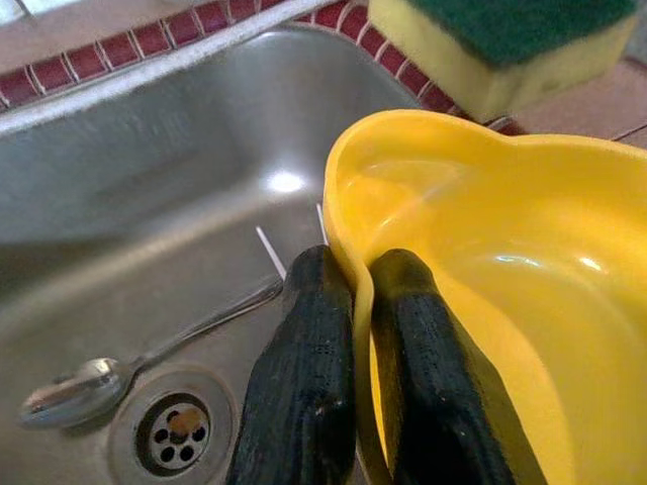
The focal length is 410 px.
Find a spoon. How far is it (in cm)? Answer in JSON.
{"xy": [91, 378], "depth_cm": 27.3}
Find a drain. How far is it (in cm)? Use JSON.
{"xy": [175, 429], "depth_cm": 27.1}
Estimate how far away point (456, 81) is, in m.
0.162
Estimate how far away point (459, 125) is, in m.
0.101
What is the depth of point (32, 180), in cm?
24.9
